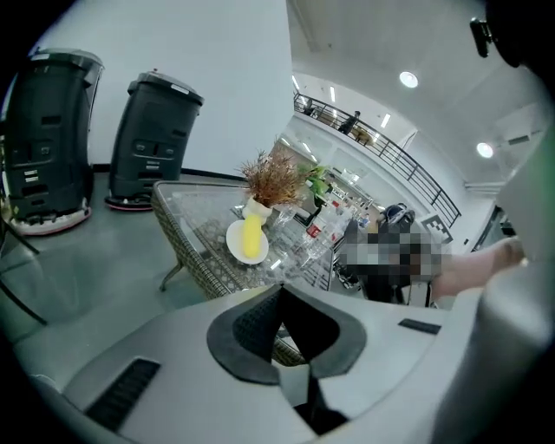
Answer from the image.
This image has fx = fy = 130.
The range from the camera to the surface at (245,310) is 6.5 cm.
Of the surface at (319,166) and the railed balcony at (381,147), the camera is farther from the railed balcony at (381,147).
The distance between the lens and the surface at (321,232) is 50.0 cm.
